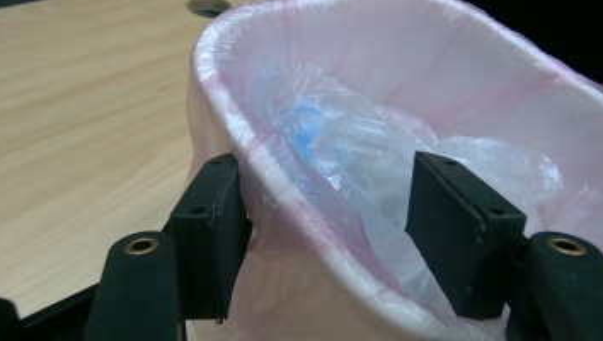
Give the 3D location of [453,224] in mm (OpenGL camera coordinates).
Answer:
(36, -13, -87)

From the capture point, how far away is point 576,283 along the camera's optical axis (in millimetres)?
61

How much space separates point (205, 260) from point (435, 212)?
59 millimetres

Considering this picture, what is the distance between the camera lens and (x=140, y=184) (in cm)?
25.9

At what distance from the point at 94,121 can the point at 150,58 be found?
9.3 cm

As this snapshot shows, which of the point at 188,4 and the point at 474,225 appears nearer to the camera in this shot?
the point at 474,225

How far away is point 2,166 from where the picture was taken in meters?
0.25

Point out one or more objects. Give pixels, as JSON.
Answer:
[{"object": "small white bin", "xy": [339, 307]}, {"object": "pink liner", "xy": [469, 67]}]

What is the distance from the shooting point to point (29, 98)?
0.29 metres

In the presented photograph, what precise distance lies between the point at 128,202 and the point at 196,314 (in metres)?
0.19

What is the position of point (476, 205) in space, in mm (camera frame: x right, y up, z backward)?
(38, -8, -80)

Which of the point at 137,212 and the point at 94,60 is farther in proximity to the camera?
the point at 94,60

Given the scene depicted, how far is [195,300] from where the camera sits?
0.262ft

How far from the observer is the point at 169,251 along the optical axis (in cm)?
6.9

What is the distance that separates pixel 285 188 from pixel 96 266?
18.1cm

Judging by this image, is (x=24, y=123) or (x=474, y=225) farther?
(x=24, y=123)

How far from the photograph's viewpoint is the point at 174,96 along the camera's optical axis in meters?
0.32

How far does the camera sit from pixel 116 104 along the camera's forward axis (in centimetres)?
30.4
